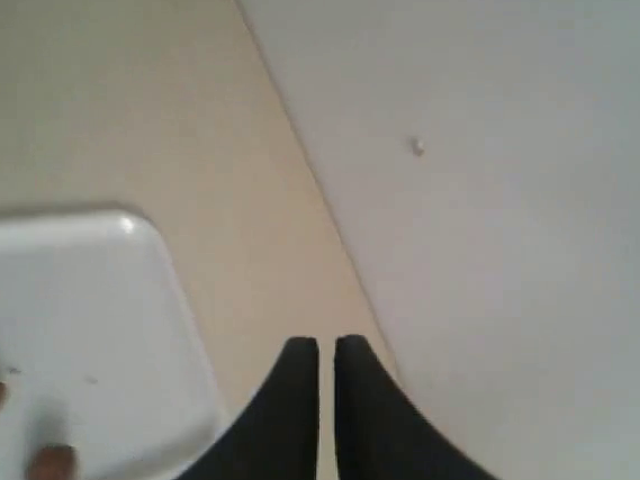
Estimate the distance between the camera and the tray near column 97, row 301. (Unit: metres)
0.376 meters
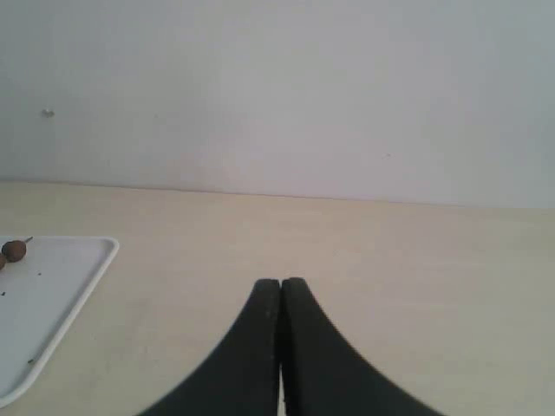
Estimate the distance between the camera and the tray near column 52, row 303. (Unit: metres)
0.436 meters
